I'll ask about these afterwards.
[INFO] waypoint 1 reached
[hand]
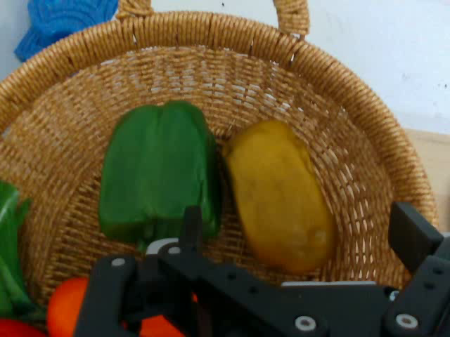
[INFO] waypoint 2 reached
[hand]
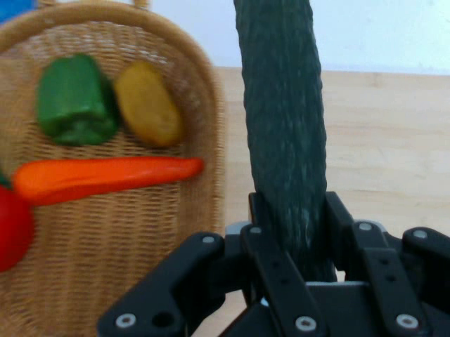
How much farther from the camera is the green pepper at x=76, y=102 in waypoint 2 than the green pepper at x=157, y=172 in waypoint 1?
16.3 cm
